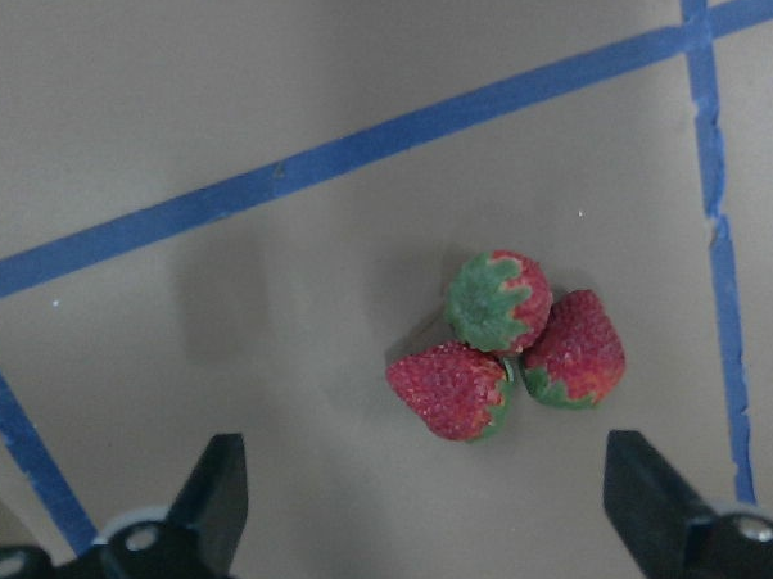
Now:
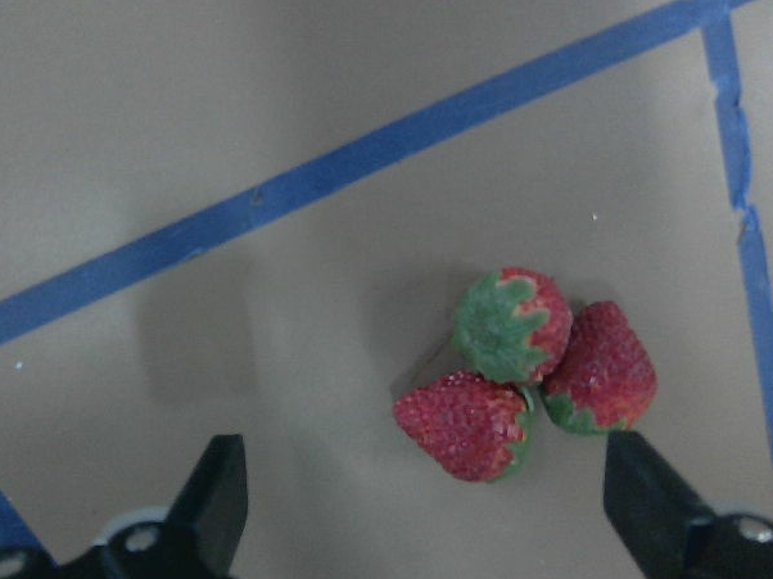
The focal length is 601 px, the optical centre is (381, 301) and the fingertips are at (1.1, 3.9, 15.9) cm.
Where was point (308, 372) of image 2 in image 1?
[314, 333]
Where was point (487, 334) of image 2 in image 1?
[475, 306]
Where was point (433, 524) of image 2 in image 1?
[415, 481]
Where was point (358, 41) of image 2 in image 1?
[382, 41]
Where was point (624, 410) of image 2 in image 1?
[593, 385]
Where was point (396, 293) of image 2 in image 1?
[397, 267]
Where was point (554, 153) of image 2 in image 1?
[547, 153]
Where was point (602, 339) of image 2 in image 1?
[579, 321]
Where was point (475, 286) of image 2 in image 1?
[468, 264]
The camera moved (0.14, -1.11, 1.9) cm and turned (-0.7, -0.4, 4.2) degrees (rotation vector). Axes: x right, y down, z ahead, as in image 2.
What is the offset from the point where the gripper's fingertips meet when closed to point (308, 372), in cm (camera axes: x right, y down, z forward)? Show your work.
Same point in image 1: (314, 333)
Lens distortion: small
Without the rotation = (314, 333) rotated by (0.7, 0.4, -4.2) degrees = (321, 330)
Disparity in y = 330 - 372 = -42 px
Pixels from centre = 330 - 301 = 29 px
Depth = (focal length · move down - pixels from centre · move ahead) / disparity = (601 · (-1.11) - 29 · 1.9) / (-42) = (-667.11 - 55.1) / (-42) = -722.21 / (-42) = 17.2 cm
Right of the camera = (x - centre x) · depth / focal length = (308 - 381) · 17.2 / 601 = -2.1 cm
Down from the camera = (y - centre y) · depth / focal length = (372 - 301) · 17.2 / 601 = 2.0 cm
From the fingertips = (right, down, depth) - fingertips = (-2.1, 2.0, 17.2) - (1.1, 3.9, 15.9) = (-3.2, -1.9, 1.3) cm
Between the fingers? no
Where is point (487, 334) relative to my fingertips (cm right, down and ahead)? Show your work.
Same point in image 1: (475, 306)
Lens distortion: small
Without the rotation = (475, 306) rotated by (0.7, 0.4, -4.2) degrees = (479, 292)
Disparity in y = 292 - 334 = -42 px
Pixels from centre = 292 - 301 = -9 px
Depth = (focal length · move down - pixels from centre · move ahead) / disparity = (601 · (-1.11) - (-9) · 1.9) / (-42) = (-667.11 - (-17.1)) / (-42) = -650.01 / (-42) = 15.5 cm
Right of the camera = (x - centre x) · depth / focal length = (487 - 381) · 15.5 / 601 = 2.7 cm
Down from the camera = (y - centre y) · depth / focal length = (334 - 301) · 15.5 / 601 = 0.9 cm
From the fingertips = (right, down, depth) - fingertips = (2.7, 0.9, 15.5) - (1.1, 3.9, 15.9) = (1.6, -3.0, -0.4) cm
Between the fingers? no
